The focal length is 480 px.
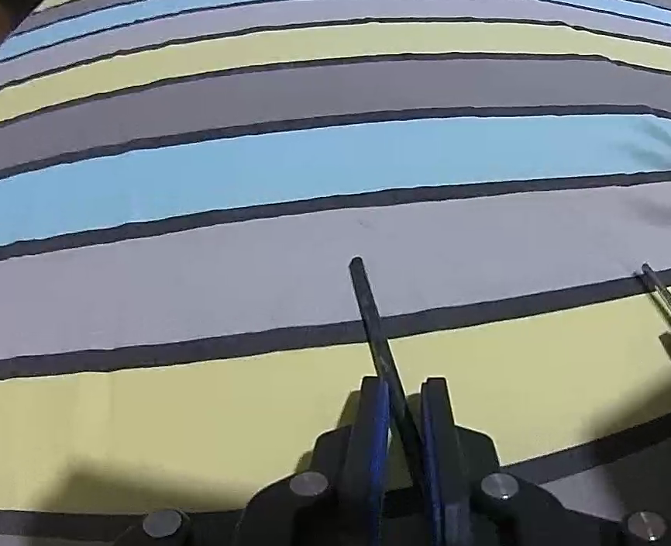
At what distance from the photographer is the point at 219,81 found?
0.223 m

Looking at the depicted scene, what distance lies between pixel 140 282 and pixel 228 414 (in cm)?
5.7

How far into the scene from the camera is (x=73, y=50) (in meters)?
0.266

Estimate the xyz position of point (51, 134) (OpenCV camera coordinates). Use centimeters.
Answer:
(-14.9, -6.9, 20.7)

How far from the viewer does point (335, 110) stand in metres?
0.204

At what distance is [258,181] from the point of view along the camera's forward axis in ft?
0.586

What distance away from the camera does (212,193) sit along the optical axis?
0.575ft

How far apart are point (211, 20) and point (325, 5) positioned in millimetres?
76

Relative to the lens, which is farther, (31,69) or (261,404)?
(31,69)

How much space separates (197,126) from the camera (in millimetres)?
201

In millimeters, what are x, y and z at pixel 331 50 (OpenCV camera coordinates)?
(-5, -120, 239)

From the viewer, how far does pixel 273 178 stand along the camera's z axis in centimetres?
17.8

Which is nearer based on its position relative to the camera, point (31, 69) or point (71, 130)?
point (71, 130)

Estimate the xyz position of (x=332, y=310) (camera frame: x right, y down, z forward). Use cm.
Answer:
(-0.1, 1.1, 14.4)

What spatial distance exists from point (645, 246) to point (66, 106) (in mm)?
289

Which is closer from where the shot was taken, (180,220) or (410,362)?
(410,362)

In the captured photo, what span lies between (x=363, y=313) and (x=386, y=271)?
17 mm

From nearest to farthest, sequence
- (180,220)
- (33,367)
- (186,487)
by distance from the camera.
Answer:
1. (186,487)
2. (33,367)
3. (180,220)

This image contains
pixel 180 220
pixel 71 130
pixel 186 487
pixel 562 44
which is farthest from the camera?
pixel 562 44

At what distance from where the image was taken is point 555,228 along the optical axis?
160 mm

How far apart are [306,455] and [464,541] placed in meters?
0.058

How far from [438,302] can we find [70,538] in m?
0.132

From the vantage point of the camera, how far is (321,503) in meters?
0.077
